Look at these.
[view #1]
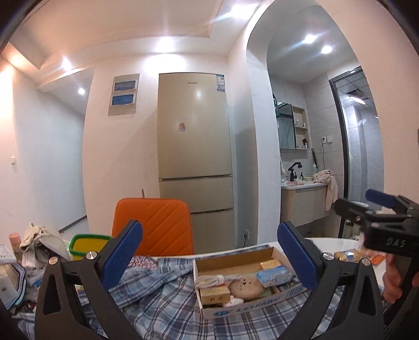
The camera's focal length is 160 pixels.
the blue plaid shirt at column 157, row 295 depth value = 0.3 m.
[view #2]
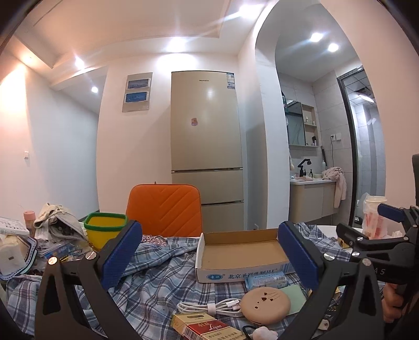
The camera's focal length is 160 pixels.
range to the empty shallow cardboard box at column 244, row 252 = 0.4 m.
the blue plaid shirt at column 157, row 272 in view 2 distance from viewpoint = 0.3 m.
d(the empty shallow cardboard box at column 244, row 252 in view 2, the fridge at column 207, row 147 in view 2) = 0.9 m.
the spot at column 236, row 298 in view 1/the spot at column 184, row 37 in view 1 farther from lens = The spot at column 184, row 37 in view 1.
